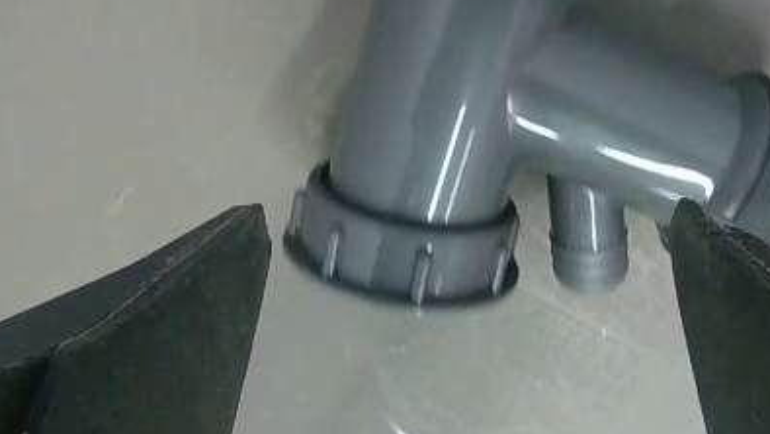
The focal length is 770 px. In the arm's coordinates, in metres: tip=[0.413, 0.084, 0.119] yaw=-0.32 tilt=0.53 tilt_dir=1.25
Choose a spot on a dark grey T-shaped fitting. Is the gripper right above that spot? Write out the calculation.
Dark grey T-shaped fitting: pixel (483, 77)
Spot straight below the gripper: (468, 146)
Offset right in the image ≈ 0.004 m
Offset up in the image ≈ 0.018 m
Image right, in the arm's axes = (cos(yaw), sin(yaw)) = (cos(-0.32), sin(-0.32)) = (0.949, -0.315)
Image up, in the arm's axes = (-sin(yaw), cos(yaw)) = (0.315, 0.949)
Move = offset right × image right + offset up × image up = 0.004 × (0.949, -0.315) + 0.018 × (0.315, 0.949) = (0.009, 0.016) m
New position = tip + move = (0.413, 0.084) + (0.009, 0.016) = (0.422, 0.100) m
Length of the move = √(0.009² + 0.016²) = 0.018 m
Lined up (within 0.02 m)? 0.018 < 0.02, so yes
